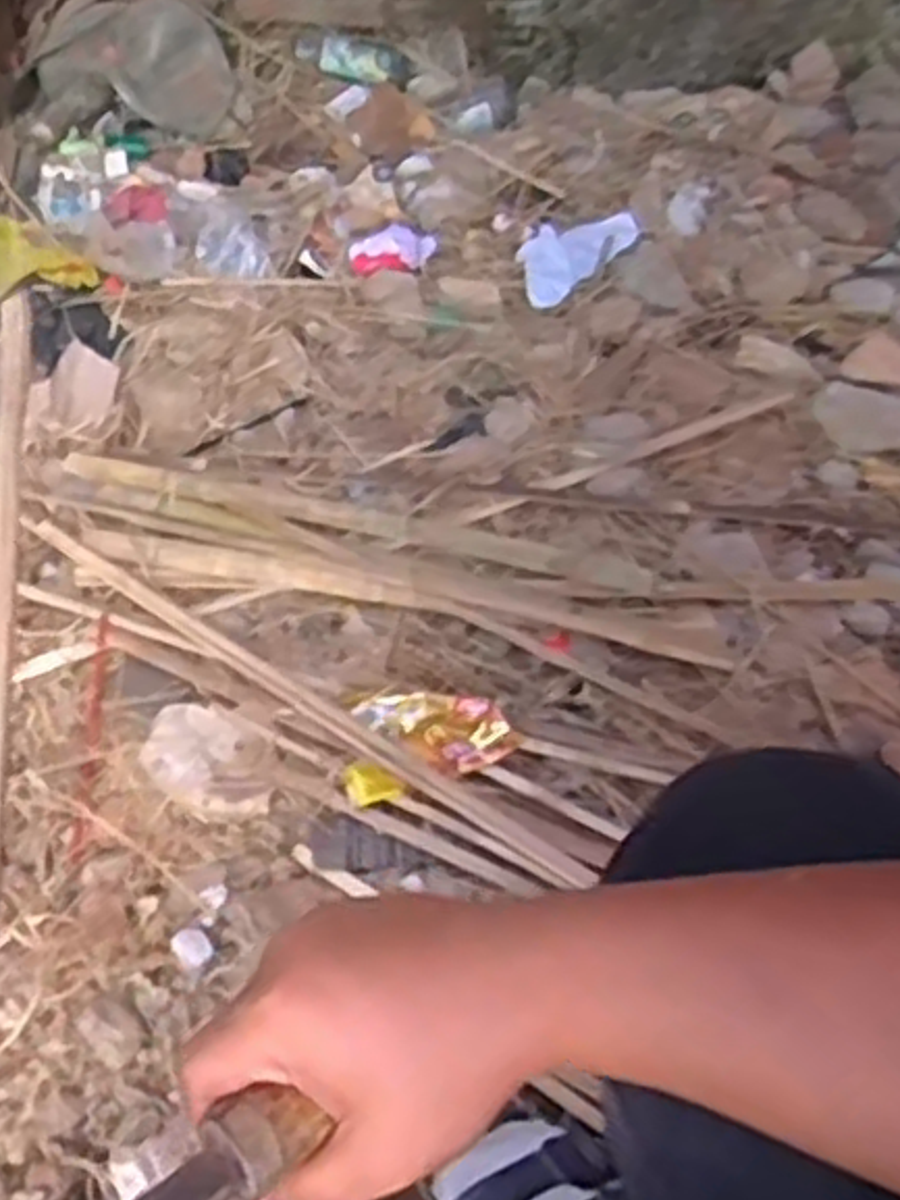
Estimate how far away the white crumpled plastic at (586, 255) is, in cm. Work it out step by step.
Edges: (527, 299), (633, 214)
Actual span: about 16.1 cm
Span in the image = sqrt((633 - 527)^2 + (299 - 214)^2) = 136 px
Focal length: about 1210 px
Distance = focal length * actual span / span in the image = 1210 * 16.1 / 136 = 143.2 cm
